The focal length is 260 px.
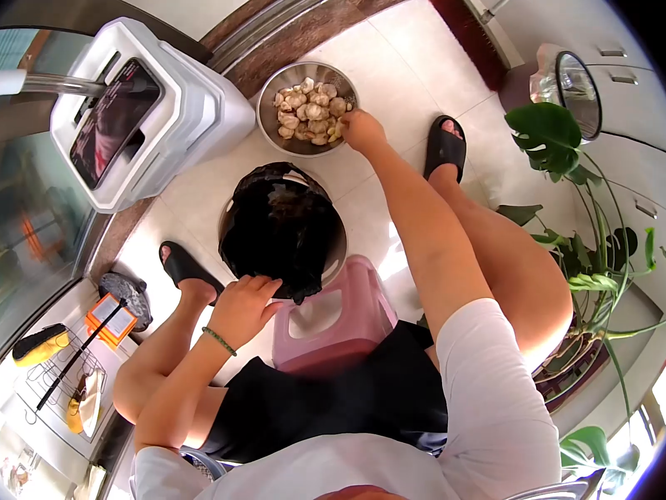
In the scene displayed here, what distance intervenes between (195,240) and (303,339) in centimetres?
45.2

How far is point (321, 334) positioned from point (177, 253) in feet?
1.677

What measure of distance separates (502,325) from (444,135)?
53.8 cm

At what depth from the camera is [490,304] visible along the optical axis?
0.205 metres

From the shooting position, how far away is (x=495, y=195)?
0.700 meters

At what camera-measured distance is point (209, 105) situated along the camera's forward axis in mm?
269

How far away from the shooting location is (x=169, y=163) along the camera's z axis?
0.228m

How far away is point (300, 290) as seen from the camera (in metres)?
0.462

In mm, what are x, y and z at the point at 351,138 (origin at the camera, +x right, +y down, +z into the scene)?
(38, -217, 467)

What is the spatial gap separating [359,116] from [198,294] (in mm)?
619

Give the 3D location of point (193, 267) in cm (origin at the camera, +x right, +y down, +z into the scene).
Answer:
(-44.7, 5.4, 73.6)

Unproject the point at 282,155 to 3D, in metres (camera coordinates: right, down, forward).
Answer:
(-0.136, -0.264, 0.674)

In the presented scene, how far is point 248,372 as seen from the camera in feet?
1.629

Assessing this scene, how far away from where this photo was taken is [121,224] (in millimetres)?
657

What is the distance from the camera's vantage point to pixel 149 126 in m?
0.199

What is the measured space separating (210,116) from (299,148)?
366 mm

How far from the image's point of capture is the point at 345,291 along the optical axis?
2.116 ft
